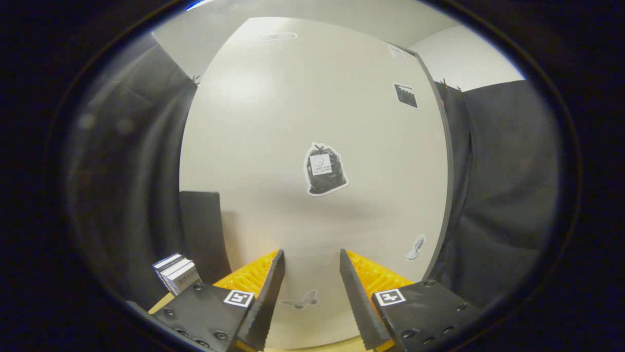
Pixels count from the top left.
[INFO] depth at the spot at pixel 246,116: 15 cm.
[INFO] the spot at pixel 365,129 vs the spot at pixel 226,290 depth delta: 11 cm.
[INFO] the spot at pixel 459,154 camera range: 67 cm.
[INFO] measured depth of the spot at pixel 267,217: 15 cm.
